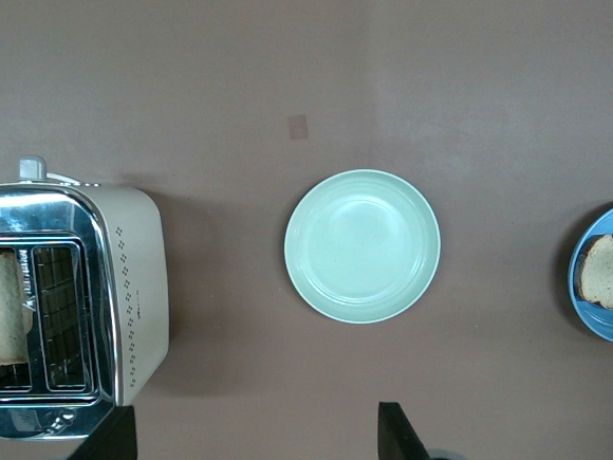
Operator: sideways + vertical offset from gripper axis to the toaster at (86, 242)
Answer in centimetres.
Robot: 17 to the left, then 6 up
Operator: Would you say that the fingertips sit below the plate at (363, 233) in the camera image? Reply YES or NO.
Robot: YES
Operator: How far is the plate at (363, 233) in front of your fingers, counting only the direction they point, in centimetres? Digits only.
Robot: 38
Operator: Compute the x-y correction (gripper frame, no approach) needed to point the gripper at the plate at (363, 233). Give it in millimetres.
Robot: 111 to the right, then 62 up
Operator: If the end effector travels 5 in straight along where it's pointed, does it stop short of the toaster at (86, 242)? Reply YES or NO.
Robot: YES
